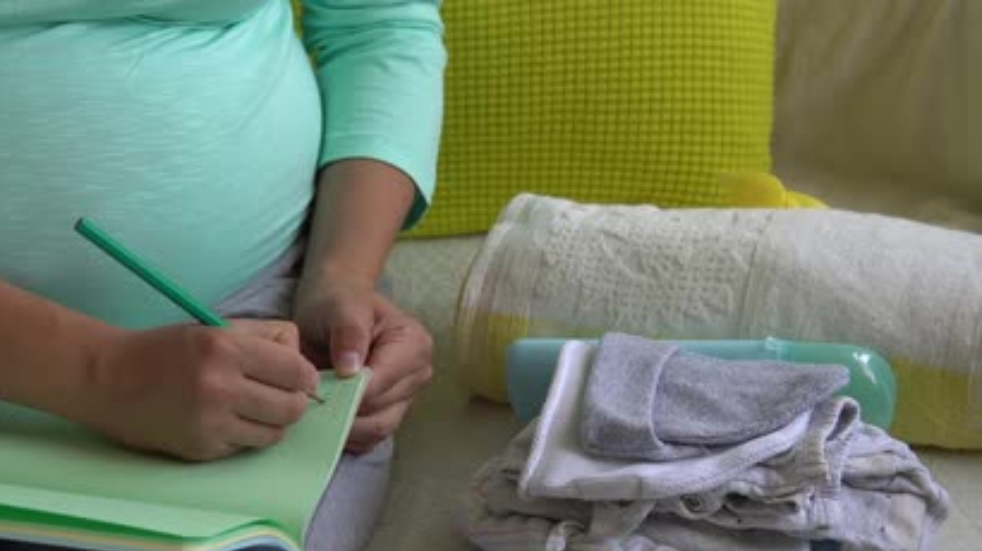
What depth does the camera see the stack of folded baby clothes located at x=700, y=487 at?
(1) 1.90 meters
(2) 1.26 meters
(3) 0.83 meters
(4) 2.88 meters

(2)

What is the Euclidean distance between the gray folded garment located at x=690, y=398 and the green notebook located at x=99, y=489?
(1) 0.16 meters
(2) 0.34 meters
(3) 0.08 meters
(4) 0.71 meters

(2)

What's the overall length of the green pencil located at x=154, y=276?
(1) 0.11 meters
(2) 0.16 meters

(2)

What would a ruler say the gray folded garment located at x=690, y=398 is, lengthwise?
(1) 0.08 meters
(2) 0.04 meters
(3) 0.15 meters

(3)

